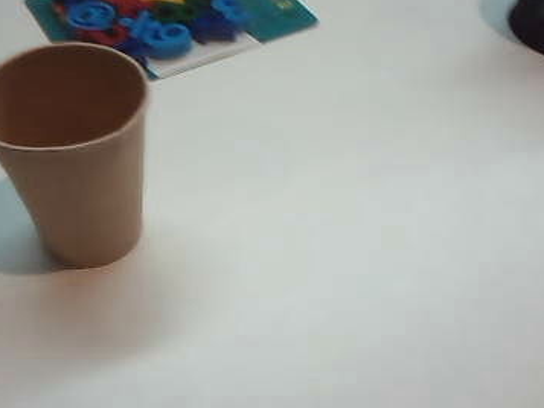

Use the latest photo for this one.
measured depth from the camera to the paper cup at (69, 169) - 0.285 m
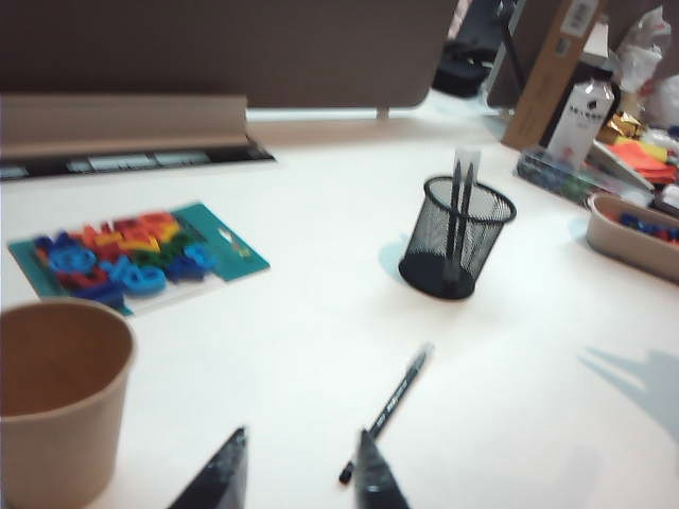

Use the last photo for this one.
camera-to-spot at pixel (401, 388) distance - 0.365 m
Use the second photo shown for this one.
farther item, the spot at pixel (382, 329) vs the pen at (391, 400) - the spot at pixel (382, 329)
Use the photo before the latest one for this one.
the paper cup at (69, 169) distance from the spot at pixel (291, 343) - 0.131 m
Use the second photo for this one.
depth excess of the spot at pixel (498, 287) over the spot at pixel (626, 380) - 0.084 m
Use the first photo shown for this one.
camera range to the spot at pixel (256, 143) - 0.415 m
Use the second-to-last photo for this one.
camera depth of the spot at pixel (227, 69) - 0.460 m
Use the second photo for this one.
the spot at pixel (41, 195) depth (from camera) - 0.474 m
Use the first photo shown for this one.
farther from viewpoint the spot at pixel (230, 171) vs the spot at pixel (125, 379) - the spot at pixel (230, 171)
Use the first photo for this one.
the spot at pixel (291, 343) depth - 0.329 m
